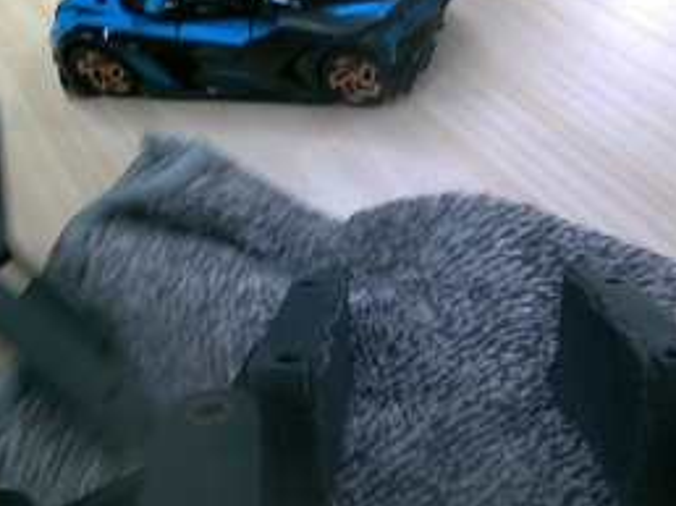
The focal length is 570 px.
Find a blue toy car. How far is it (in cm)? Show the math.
Location: (255, 24)
Endpoints: (51, 35), (438, 35)
Size in the image = 438 - 51 = 387 px
Real size: about 12.7 cm
Depth = focal length * real size / size in the image = 570 * 12.7 / 387 = 18.7 cm
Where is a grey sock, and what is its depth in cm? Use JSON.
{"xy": [467, 344], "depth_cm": 9.2}
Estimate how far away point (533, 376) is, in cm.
9.0
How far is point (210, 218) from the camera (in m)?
0.111
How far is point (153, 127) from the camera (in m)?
0.191
